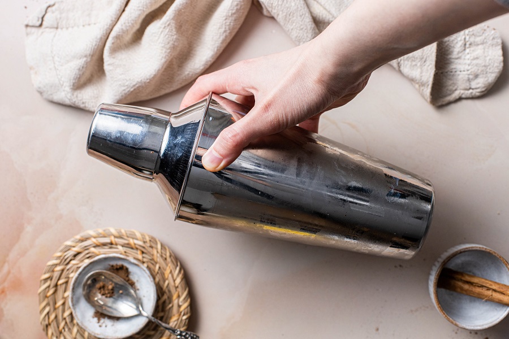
true distance point (180, 53) to the shaker lid at pixel (128, 138) (cm): 21.6
the shaker lid at pixel (128, 138) depth (from camera) (cm): 55.8
point (293, 162)/point (178, 278) farther from lens: point (178, 278)
point (465, 113) z-depth (cm): 75.7
